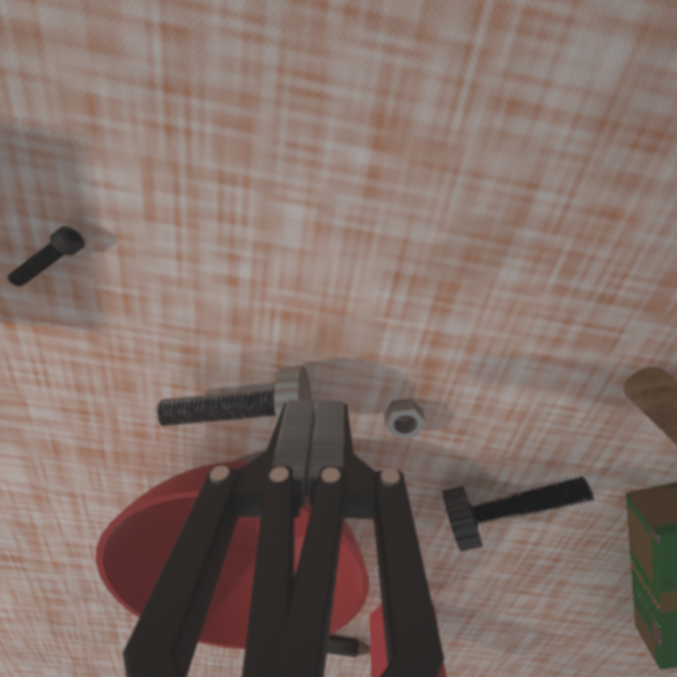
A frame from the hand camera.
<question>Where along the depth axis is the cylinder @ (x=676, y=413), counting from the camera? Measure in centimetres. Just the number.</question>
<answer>14.1</answer>
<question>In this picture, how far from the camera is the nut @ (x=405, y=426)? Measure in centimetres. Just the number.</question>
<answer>17.8</answer>
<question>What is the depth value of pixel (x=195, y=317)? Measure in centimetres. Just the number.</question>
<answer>16.0</answer>
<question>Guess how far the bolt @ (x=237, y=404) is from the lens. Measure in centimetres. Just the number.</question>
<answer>15.8</answer>
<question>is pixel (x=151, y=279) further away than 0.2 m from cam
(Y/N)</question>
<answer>N</answer>
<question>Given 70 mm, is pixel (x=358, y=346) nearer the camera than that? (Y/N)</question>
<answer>N</answer>
